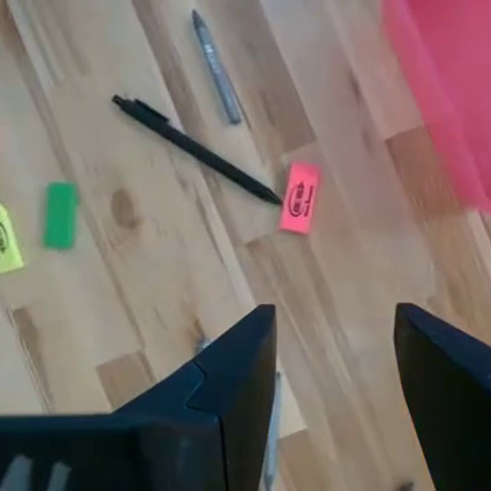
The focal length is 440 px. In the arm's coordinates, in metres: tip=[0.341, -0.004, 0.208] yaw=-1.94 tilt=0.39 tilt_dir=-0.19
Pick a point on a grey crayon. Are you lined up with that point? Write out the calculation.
Grey crayon: at (217, 67)
Going straight down, the gripper lands at: (336, 279)
Error right in the image: about -0.086 m
Error up in the image: about 0.153 m
Image right, in the arm's axes = (cos(yaw), sin(yaw)) = (cos(-1.94), sin(-1.94)) = (-0.361, -0.933)
Image up, in the arm's axes = (-sin(yaw), cos(yaw)) = (0.933, -0.361)
Move = error right * image right + error up * image up = -0.086 * (-0.361, -0.933) + 0.153 * (0.933, -0.361) = (0.174, 0.025) m
Goal = tip + move = (0.341, -0.004) + (0.174, 0.025) = (0.515, 0.021) m
Length of the move = sqrt(0.174^2 + 0.025^2) = 0.176 m
Lined up (within 0.02 m)? 0.176 >= 0.02, so no
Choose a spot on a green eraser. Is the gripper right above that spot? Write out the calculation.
Green eraser: at (62, 216)
Going straight down, the gripper lands at: (336, 279)
Error right in the image: about -0.203 m
Error up in the image: about 0.046 m
Image right, in the arm's axes = (cos(yaw), sin(yaw)) = (cos(-1.94), sin(-1.94)) = (-0.361, -0.933)
Image up, in the arm's axes = (-sin(yaw), cos(yaw)) = (0.933, -0.361)
Move = error right * image right + error up * image up = -0.203 * (-0.361, -0.933) + 0.046 * (0.933, -0.361) = (0.116, 0.173) m
Goal = tip + move = (0.341, -0.004) + (0.116, 0.173) = (0.457, 0.169) m
Length of the move = sqrt(0.116^2 + 0.173^2) = 0.208 m
Lined up (within 0.02 m)? 0.208 >= 0.02, so no
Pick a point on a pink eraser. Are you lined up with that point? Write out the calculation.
Pink eraser: at (300, 195)
Going straight down, the gripper lands at: (336, 279)
Error right in the image: about -0.025 m
Error up in the image: about 0.060 m
Image right, in the arm's axes = (cos(yaw), sin(yaw)) = (cos(-1.94), sin(-1.94)) = (-0.361, -0.933)
Image up, in the arm's axes = (-sin(yaw), cos(yaw)) = (0.933, -0.361)
Move = error right * image right + error up * image up = -0.025 * (-0.361, -0.933) + 0.060 * (0.933, -0.361) = (0.065, 0.002) m
Goal = tip + move = (0.341, -0.004) + (0.065, 0.002) = (0.406, -0.002) m
Length of the move = sqrt(0.065^2 + 0.002^2) = 0.065 m
Lined up (within 0.02 m)? 0.065 >= 0.02, so no
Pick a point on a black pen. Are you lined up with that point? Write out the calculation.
Black pen: at (195, 147)
Going straight down, the gripper lands at: (336, 279)
Error right in the image: about -0.102 m
Error up in the image: about 0.095 m
Image right, in the arm's axes = (cos(yaw), sin(yaw)) = (cos(-1.94), sin(-1.94)) = (-0.361, -0.933)
Image up, in the arm's axes = (-sin(yaw), cos(yaw)) = (0.933, -0.361)
Move = error right * image right + error up * image up = -0.102 * (-0.361, -0.933) + 0.095 * (0.933, -0.361) = (0.125, 0.061) m
Goal = tip + move = (0.341, -0.004) + (0.125, 0.061) = (0.466, 0.057) m
Length of the move = sqrt(0.125^2 + 0.061^2) = 0.139 m
Lined up (within 0.02 m)? 0.139 >= 0.02, so no
